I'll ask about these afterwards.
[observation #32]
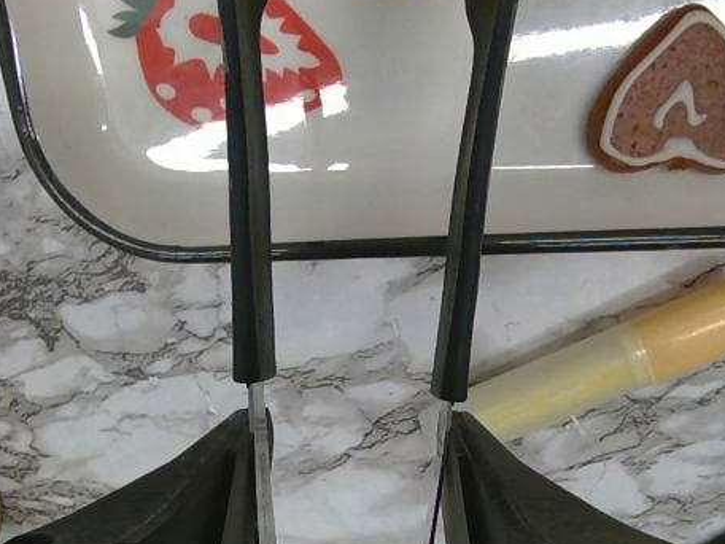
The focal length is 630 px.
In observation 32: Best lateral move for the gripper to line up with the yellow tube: right.
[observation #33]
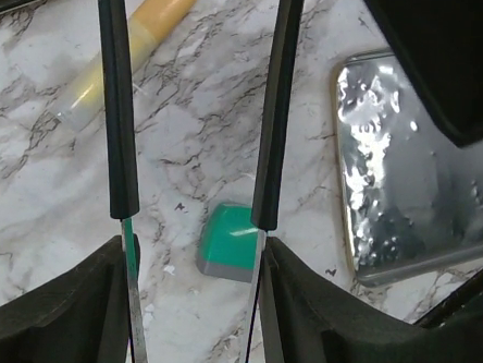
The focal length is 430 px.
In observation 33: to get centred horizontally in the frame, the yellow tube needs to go right.
